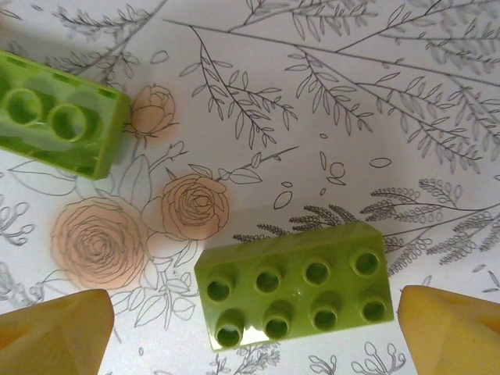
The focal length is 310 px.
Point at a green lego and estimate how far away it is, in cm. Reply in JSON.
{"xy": [293, 294], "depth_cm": 10.0}
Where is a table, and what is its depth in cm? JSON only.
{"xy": [351, 117], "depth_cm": 11.4}
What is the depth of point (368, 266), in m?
0.10
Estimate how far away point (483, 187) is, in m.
0.12
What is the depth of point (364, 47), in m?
0.11
